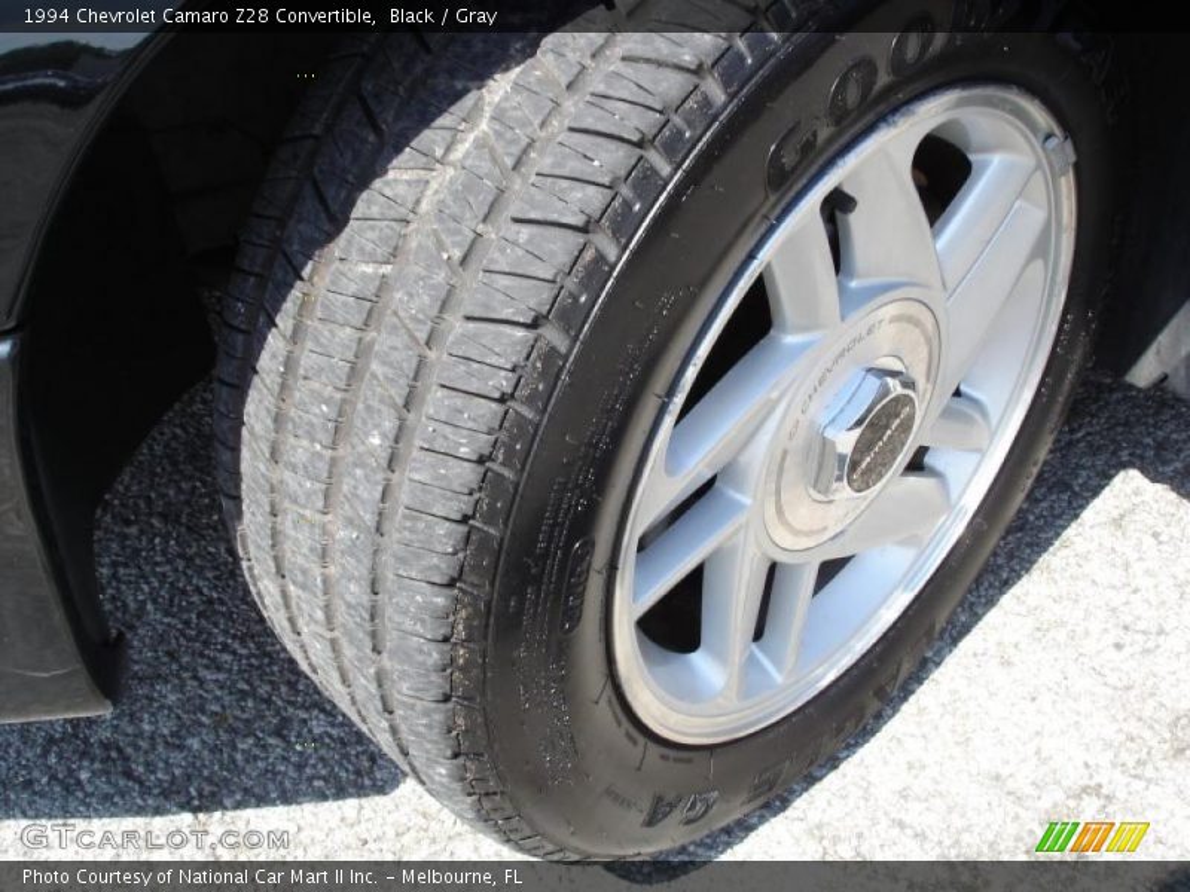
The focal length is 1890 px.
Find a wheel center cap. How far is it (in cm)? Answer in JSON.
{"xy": [851, 422], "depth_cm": 111.9}
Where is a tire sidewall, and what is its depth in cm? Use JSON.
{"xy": [619, 409], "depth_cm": 96.7}
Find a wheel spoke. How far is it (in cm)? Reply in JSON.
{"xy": [988, 289], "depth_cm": 119.6}
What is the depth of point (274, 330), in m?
1.006
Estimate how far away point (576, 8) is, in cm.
94.0
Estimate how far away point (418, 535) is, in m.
0.972
